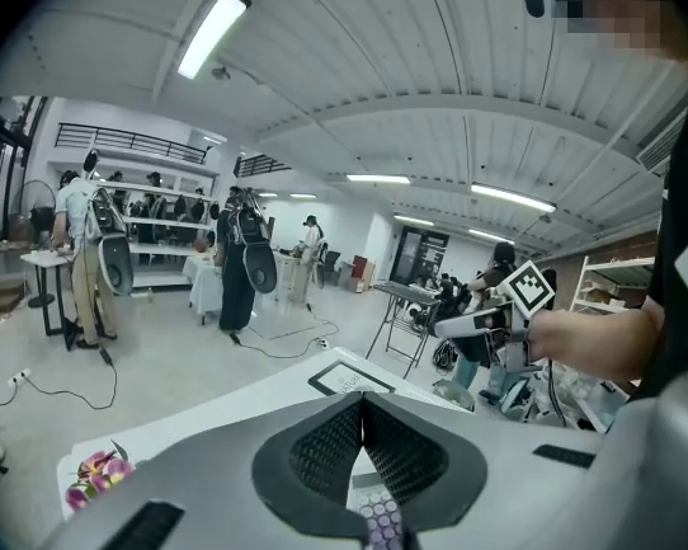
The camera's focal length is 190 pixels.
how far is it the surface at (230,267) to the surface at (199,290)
1.5 feet.
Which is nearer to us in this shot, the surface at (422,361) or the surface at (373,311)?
The surface at (422,361).
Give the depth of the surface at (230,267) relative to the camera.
5.5 feet.
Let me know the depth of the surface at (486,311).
0.8 feet.
